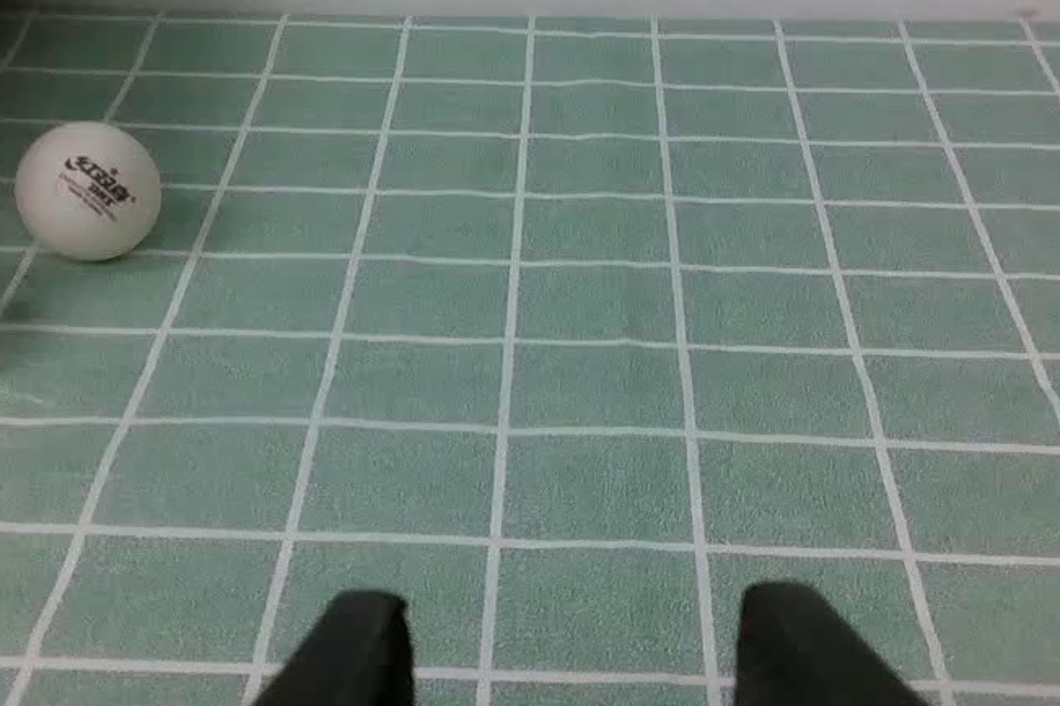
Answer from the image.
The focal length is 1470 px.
Set the gripper width for the straddled table tennis ball @ (88, 196): how wide is it? [centimeters] -> about 3.9 cm
Quick one: depth of the straddled table tennis ball @ (88, 196)? [centimeters] -> about 41.3 cm
